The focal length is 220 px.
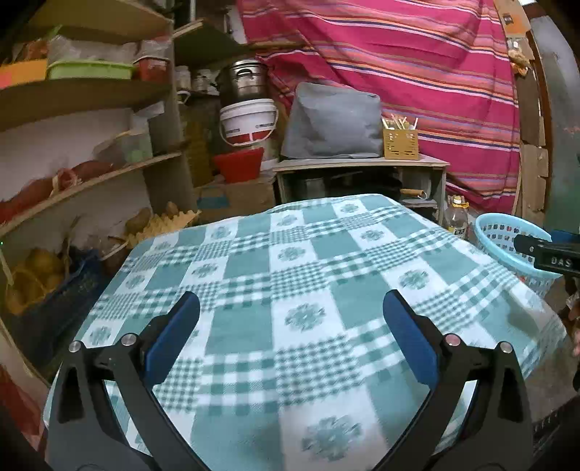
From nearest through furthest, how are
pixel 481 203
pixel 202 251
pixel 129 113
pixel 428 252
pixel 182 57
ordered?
pixel 428 252
pixel 202 251
pixel 129 113
pixel 182 57
pixel 481 203

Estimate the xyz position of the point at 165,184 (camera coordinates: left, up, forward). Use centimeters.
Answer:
(54.4, 20.0, 85.8)

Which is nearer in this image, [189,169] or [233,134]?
[189,169]

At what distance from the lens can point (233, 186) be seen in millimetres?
846

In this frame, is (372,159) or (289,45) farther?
(289,45)

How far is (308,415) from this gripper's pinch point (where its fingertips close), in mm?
121

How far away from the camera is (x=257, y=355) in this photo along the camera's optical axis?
8.17 inches

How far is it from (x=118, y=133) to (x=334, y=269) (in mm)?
957

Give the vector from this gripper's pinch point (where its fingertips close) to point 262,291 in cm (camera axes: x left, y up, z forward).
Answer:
(3.8, -5.1, 17.7)

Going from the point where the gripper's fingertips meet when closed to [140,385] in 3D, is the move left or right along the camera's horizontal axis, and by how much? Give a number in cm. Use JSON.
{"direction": "left", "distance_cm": 4.4}

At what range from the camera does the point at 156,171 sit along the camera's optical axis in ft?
2.757

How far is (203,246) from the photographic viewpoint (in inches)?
18.16

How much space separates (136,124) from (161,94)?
0.162 metres

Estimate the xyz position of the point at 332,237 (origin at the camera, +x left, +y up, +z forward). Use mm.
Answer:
(-81, -14, 426)

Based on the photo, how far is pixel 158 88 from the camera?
62.5 centimetres

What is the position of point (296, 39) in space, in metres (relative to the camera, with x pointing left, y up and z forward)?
(-0.038, 1.084, 0.922)

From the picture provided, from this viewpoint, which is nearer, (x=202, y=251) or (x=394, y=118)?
(x=202, y=251)

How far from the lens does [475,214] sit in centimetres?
121.7

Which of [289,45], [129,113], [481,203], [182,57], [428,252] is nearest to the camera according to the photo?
[428,252]

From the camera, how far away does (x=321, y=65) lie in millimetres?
979

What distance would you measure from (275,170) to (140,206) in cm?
62.9

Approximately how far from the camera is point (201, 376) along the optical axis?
18.3 cm

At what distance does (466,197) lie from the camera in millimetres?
1124

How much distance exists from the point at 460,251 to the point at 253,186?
27.84 inches

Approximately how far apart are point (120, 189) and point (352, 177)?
43.78 inches

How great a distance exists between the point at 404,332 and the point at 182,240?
520 mm

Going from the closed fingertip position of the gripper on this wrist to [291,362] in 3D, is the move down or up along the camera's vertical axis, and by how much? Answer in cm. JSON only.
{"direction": "down", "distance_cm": 9.7}
